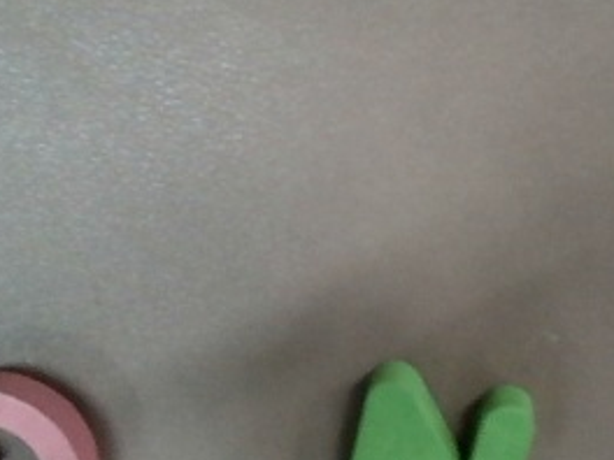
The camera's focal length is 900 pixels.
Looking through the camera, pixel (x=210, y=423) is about 170 millimetres away.
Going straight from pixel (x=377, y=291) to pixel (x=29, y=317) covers 61 millimetres.
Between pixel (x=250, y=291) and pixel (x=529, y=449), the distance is 58 millimetres.
